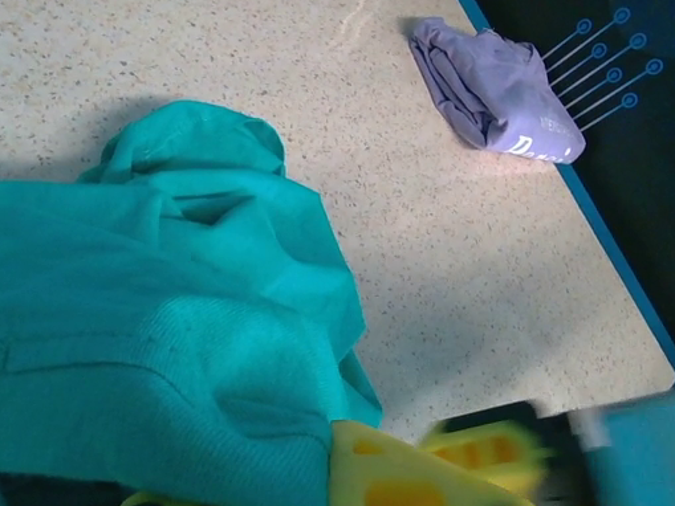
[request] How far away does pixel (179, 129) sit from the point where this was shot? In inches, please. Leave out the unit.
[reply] 12.1
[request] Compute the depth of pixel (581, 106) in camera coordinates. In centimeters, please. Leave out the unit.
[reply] 67.8
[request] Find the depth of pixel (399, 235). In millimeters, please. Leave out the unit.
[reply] 433
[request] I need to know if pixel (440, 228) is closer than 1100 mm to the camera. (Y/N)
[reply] Y
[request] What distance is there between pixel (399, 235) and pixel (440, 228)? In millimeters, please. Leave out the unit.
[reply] 55
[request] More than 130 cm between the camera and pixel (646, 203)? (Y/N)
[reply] N
